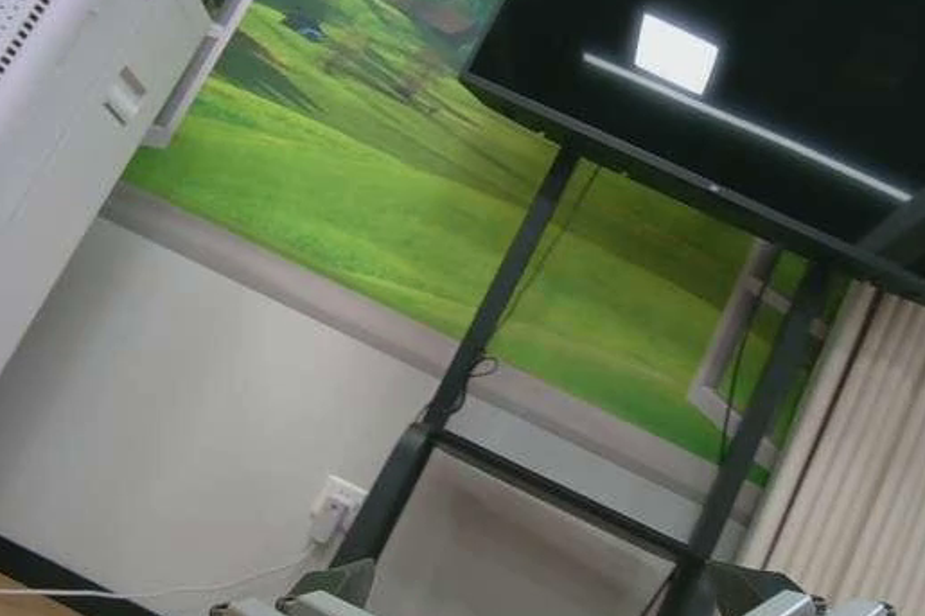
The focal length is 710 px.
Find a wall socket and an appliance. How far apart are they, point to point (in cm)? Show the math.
Wall socket: at (338, 505), depth ≈ 130.4 cm
Appliance: at (857, 119), depth ≈ 118.6 cm
Difference in the image plane ≈ 113.1 cm
Depth difference = 130.4 - 118.6 = 11.8 cm
Total distance = √(difference in the image plane² + depth difference²) = √(113.1² + 11.8²) = 113.7 cm
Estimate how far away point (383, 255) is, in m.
1.39
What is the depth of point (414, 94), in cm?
143.5
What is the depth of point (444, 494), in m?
1.34
